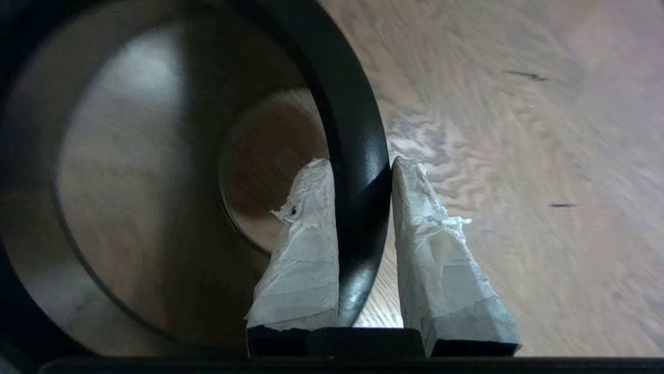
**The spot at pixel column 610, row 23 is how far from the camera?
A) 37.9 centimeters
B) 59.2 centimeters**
B

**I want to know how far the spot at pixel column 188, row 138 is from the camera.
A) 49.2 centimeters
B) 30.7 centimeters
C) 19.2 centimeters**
A

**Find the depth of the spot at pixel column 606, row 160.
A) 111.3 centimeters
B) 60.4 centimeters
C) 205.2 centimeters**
B

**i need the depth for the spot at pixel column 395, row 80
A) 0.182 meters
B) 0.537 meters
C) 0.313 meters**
B

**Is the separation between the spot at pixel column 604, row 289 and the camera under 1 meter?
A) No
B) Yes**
B

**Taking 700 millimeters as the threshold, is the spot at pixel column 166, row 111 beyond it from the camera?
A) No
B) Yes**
A

